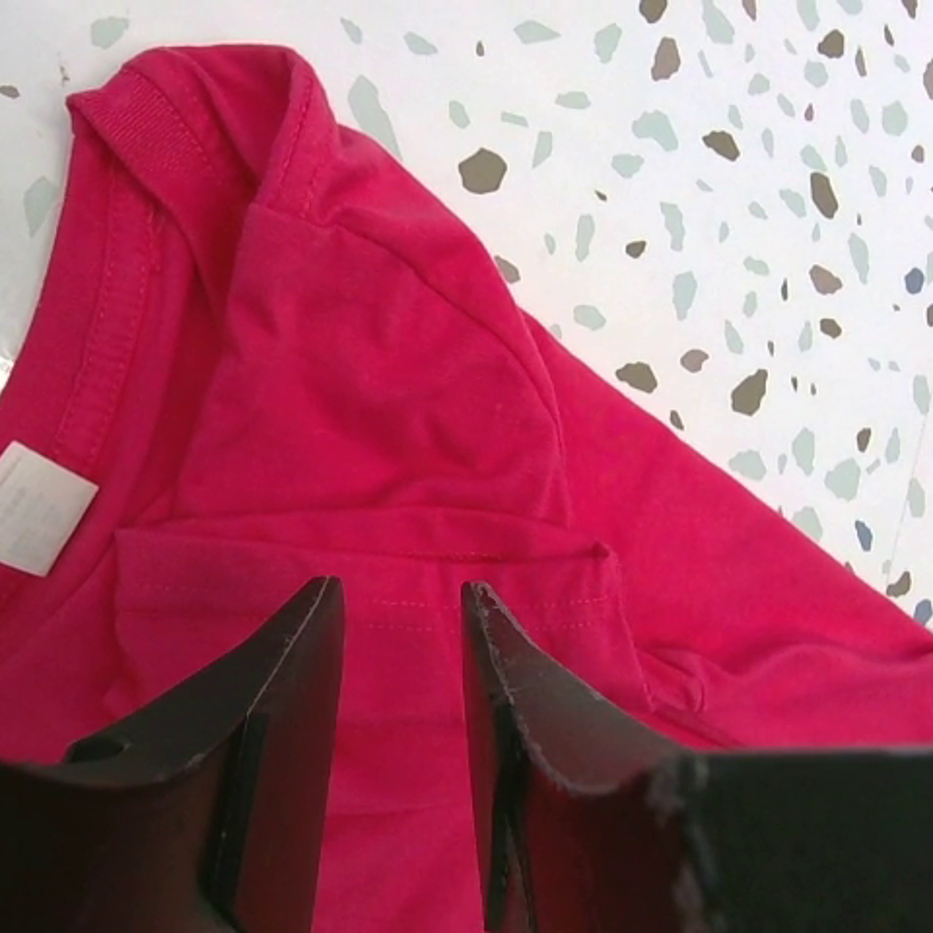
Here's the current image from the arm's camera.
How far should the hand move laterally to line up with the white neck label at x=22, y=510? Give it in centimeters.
8.6 cm to the left
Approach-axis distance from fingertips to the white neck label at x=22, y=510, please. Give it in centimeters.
2.7 cm
